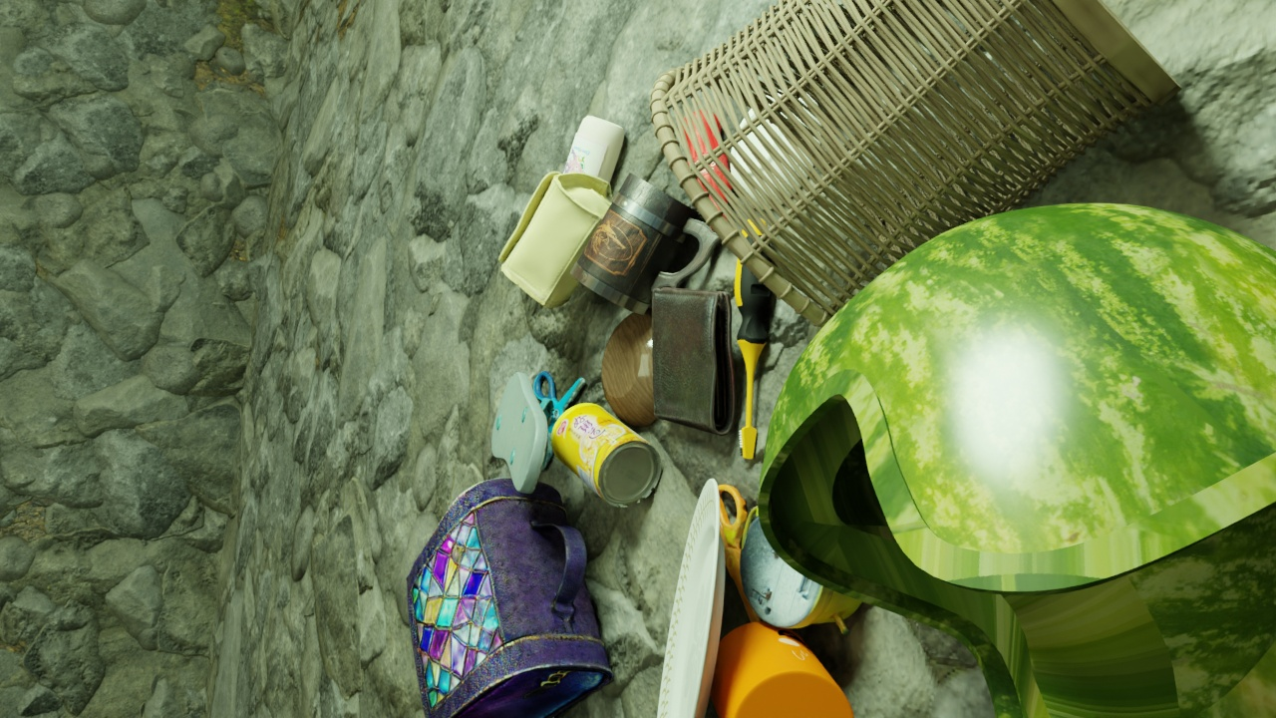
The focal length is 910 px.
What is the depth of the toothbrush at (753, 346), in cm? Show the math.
Opposite edges: (744, 263), (752, 459)
Real span across the line of sight ≈ 16.0 cm
Span in the image = √((752 - 744)² + (459 - 263)²) = 196 px
Depth = focal length · real span / span in the image = 910 · 16.0 / 196 = 74.3 cm
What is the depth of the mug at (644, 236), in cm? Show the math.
Opposite edges: (678, 200), (614, 303)
Real span across the line of sight ≈ 11.2 cm
Span in the image = √((678 - 614)² + (303 - 200)²) = 121 px
Depth = focal length · real span / span in the image = 910 · 11.2 / 121 = 84.2 cm
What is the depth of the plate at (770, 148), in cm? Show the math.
Opposite edges: (740, 121), (807, 179)
Real span across the line of sight ≈ 7.5 cm
Span in the image = √((807 - 740)² + (179 - 121)²) = 89 px
Depth = focal length · real span / span in the image = 910 · 7.5 / 89 = 76.7 cm
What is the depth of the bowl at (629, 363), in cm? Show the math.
Opposite edges: (630, 313), (635, 428)
Real span across the line of sight ≈ 11.0 cm
Span in the image = √((635 - 630)² + (428 - 313)²) = 115 px
Depth = focal length · real span / span in the image = 910 · 11.0 / 115 = 87.0 cm
